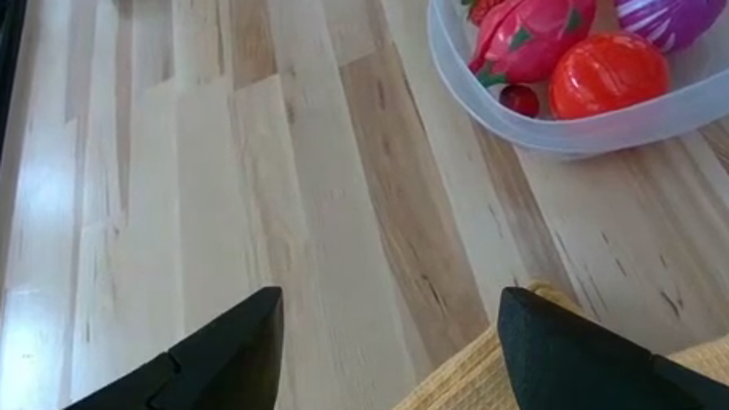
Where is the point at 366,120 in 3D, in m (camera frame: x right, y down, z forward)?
(0.001, -0.056, 0.350)

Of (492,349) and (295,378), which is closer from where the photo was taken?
(492,349)

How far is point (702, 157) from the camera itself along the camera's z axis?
10.58 inches

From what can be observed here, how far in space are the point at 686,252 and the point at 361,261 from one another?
0.167 metres

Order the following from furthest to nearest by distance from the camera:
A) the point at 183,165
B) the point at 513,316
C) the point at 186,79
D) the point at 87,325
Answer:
the point at 186,79 → the point at 183,165 → the point at 87,325 → the point at 513,316

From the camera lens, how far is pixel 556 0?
0.921 ft

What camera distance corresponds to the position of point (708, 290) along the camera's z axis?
241mm

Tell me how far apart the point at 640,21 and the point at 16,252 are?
0.459 m

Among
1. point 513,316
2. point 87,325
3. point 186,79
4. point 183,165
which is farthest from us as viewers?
point 186,79

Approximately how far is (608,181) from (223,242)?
0.236m

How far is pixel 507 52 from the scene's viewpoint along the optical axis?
28.6 centimetres

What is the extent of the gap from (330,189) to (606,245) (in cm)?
16.3

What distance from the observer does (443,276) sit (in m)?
0.286

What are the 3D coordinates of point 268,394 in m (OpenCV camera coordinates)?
(-0.017, 0.034, 0.091)

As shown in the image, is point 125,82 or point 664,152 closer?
point 664,152

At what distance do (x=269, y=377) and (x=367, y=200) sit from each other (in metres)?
0.234

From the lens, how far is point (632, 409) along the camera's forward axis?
0.065 m

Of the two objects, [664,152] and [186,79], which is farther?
[186,79]

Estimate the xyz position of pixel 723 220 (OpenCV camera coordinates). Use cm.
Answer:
(17.4, 0.7, 25.3)

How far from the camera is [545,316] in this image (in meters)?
0.090

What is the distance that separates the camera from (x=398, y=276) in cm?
29.4

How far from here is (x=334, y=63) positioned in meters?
0.383

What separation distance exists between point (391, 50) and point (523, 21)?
110 millimetres
